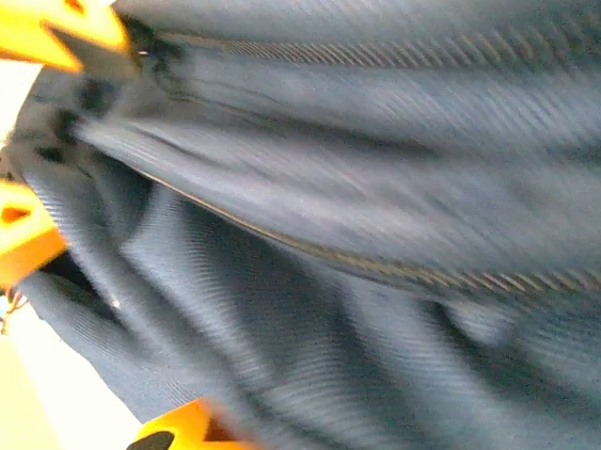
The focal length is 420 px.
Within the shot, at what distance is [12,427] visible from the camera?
0.372 m

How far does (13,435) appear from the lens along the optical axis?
0.369 m

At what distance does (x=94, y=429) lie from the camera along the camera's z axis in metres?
0.315

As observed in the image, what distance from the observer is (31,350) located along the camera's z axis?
37.1 centimetres
